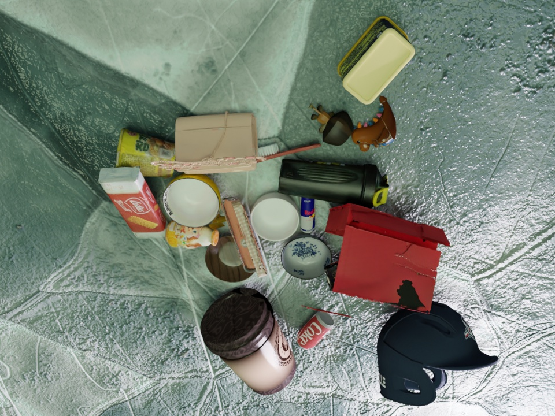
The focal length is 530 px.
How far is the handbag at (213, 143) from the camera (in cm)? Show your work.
Endpoints: (152, 164), (260, 157)
Physical span ~ 20.0 cm
Apparent span = sqrt((260 - 152)**2 + (164 - 157)**2) = 108 px
Distance = focal length * physical span / apparent span = 530 * 20.0 / 108 = 98.1 cm
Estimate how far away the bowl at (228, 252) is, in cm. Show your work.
Endpoints: (220, 236), (245, 279)
Physical span ~ 11.3 cm
Apparent span = sqrt((245 - 220)**2 + (279 - 236)**2) = 50 px
Distance = focal length * physical span / apparent span = 530 * 11.3 / 50 = 119.8 cm
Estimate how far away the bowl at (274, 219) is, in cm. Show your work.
Endpoints: (274, 192), (274, 241)
Physical span ~ 10.7 cm
Apparent span = 241 - 192 = 49 px
Distance = focal length * physical span / apparent span = 530 * 10.7 / 49 = 115.7 cm
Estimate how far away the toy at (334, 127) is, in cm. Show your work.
Endpoints: (311, 119), (351, 120)
Physical span ~ 7.9 cm
Apparent span = sqrt((351 - 311)**2 + (120 - 119)**2) = 40 px
Distance = focal length * physical span / apparent span = 530 * 7.9 / 40 = 104.7 cm
